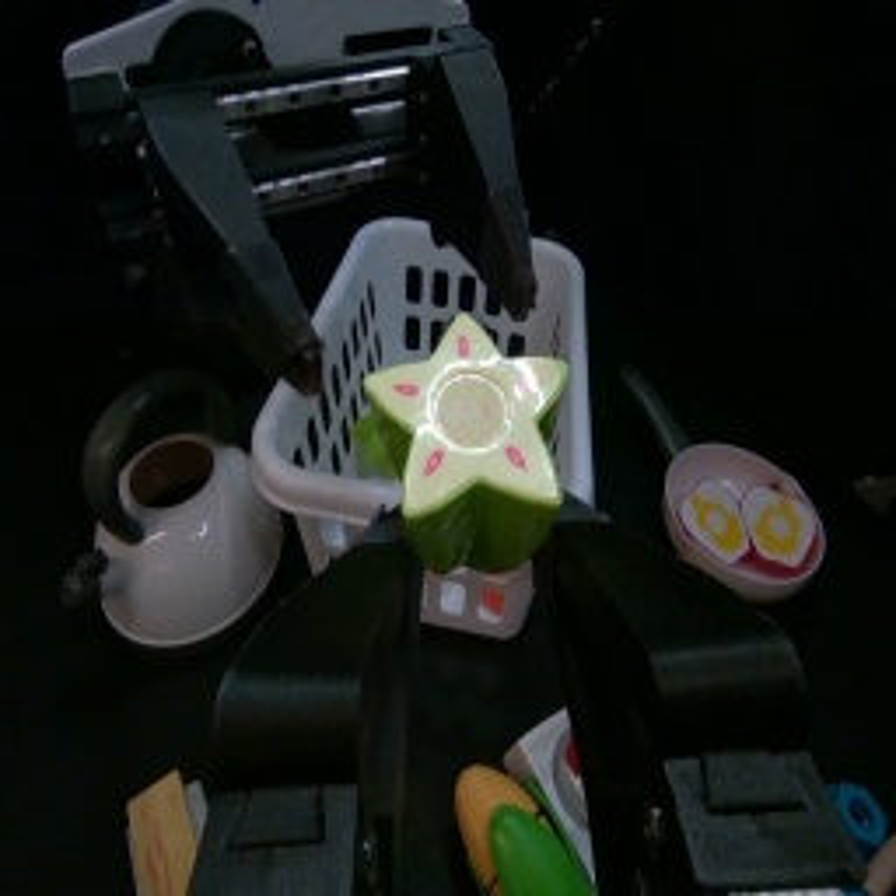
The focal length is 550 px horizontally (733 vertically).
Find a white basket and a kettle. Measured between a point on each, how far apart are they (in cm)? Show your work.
White basket: at (393, 295), depth ≈ 52.0 cm
Kettle: at (183, 544), depth ≈ 34.1 cm
Offset in the image plane ≈ 18.9 cm
Depth offset = 52.0 - 34.1 = 17.9 cm
Straight-line distance = sqrt(offset in the image plane^2 + depth offset^2) = sqrt(18.9^2 + 17.9^2) = 26.0 cm
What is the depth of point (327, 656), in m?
0.077
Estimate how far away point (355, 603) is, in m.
0.090
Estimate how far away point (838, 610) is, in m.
0.407
